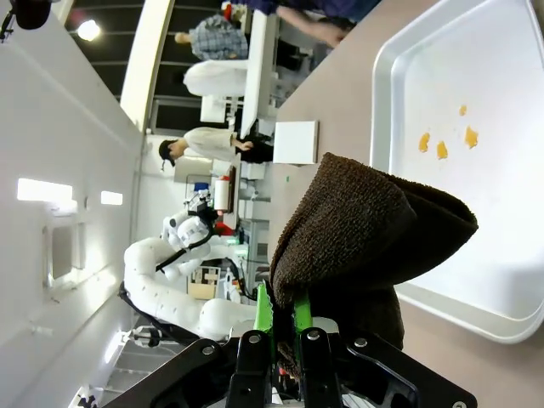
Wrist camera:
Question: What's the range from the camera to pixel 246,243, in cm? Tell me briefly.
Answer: The depth of pixel 246,243 is 249.8 cm.

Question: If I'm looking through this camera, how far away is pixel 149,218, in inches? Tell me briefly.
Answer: Relative to the camera, pixel 149,218 sits at a depth of 209.7 in.

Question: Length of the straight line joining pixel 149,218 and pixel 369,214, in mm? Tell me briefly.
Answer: A straight line from pixel 149,218 to pixel 369,214 would be 5679 mm long.

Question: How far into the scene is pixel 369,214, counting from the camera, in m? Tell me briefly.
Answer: Measured from the camera, pixel 369,214 is 0.118 m away.

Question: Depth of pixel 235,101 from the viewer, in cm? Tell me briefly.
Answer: The range from the camera to pixel 235,101 is 452.3 cm.

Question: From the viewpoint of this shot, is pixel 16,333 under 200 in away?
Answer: Yes.

